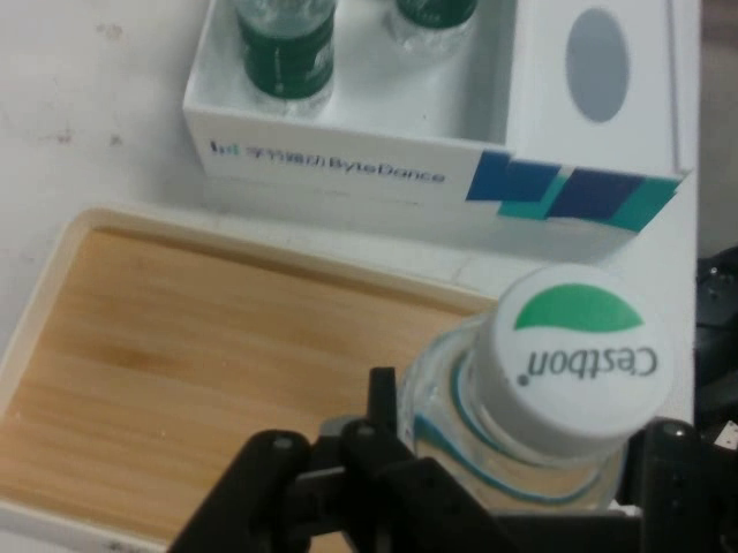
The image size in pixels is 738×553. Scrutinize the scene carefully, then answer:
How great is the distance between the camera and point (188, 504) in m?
0.406

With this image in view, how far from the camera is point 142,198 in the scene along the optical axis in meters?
0.477

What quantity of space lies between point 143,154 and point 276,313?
152 millimetres

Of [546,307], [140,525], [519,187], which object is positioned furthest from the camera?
[519,187]

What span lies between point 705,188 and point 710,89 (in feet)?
0.648

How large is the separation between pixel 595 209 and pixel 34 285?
0.366 meters

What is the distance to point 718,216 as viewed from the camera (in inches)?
44.19

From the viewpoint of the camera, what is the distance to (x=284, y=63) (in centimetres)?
43.2

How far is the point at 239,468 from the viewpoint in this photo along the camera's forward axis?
11.7 centimetres

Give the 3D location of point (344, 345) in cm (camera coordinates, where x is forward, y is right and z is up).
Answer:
(44.2, -1.6, -4.4)

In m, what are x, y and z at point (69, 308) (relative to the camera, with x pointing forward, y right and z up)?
(0.445, -0.190, -0.021)

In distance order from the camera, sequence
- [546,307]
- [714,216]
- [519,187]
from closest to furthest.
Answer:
1. [546,307]
2. [519,187]
3. [714,216]

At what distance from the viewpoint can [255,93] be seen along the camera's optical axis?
1.548ft

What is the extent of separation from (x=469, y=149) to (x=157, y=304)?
219mm

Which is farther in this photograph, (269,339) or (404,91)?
(404,91)

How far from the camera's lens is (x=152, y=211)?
0.474 meters

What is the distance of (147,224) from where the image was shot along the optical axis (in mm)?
464

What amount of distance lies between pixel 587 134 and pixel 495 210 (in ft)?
0.261

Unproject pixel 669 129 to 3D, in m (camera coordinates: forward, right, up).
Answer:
(0.426, 0.181, 0.089)

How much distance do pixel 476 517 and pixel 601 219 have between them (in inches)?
15.90

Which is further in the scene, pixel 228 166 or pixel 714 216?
pixel 714 216

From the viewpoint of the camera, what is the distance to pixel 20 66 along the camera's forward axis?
1.681 feet
